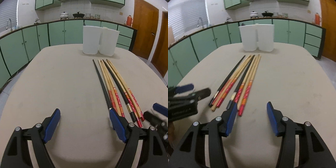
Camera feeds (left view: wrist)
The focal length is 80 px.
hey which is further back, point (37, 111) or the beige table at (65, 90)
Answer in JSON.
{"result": "beige table at (65, 90)"}

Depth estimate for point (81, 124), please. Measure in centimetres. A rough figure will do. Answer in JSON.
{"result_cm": 12}

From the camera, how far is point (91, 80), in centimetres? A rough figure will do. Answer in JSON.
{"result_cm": 20}

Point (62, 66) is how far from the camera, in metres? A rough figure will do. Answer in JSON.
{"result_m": 0.24}

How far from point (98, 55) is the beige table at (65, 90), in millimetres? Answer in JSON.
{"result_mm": 220}

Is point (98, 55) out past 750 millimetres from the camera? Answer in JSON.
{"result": false}

